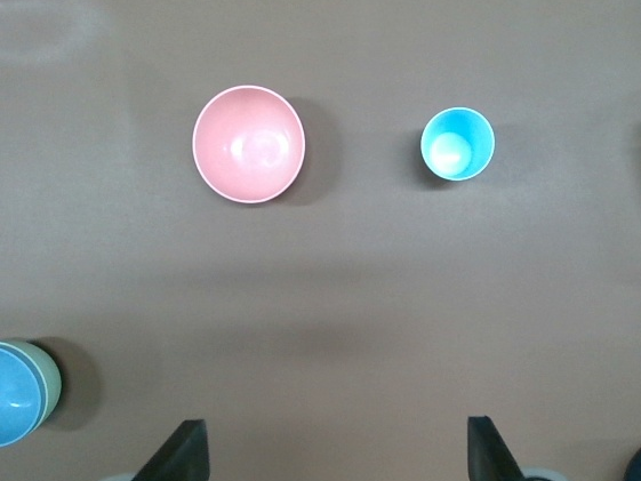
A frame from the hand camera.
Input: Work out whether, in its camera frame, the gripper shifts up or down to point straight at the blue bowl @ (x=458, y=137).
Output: up
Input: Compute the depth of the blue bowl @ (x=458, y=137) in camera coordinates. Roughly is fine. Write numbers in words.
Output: five hundred forty millimetres
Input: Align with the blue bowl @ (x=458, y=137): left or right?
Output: right
